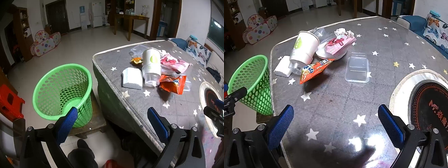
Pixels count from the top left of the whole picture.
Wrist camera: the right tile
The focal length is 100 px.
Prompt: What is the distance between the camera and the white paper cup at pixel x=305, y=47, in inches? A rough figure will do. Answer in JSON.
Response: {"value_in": 10}

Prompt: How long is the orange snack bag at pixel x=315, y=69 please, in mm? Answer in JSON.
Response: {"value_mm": 74}

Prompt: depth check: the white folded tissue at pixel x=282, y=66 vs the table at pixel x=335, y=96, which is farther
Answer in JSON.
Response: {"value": "white folded tissue"}

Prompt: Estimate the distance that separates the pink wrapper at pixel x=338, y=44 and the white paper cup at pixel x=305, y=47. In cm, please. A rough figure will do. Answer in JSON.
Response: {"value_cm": 9}

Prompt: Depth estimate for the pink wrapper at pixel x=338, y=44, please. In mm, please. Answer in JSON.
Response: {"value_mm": 223}

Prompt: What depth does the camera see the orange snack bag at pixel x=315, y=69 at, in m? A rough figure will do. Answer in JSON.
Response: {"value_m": 0.20}

